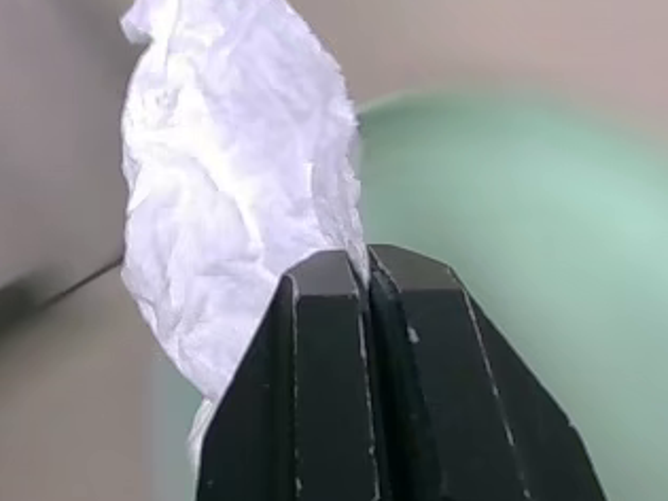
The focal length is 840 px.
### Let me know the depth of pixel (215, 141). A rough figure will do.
approx. 0.12 meters

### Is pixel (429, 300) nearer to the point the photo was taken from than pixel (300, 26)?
yep

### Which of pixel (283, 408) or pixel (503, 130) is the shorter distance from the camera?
pixel (283, 408)

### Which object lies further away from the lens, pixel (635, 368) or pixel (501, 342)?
pixel (635, 368)

